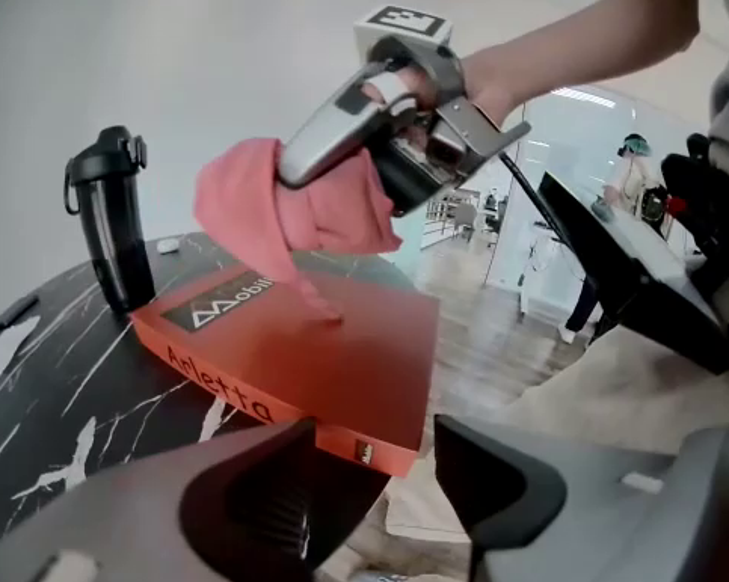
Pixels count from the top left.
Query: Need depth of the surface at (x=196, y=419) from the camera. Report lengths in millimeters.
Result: 116 millimeters.
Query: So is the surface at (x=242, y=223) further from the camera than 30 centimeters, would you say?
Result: No.
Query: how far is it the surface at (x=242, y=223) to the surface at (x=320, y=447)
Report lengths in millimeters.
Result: 148 millimeters.
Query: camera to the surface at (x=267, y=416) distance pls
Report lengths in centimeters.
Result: 11.6 centimeters.
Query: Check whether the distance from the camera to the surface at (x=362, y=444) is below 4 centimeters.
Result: No.
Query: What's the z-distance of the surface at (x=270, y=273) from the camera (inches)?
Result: 6.2 inches.
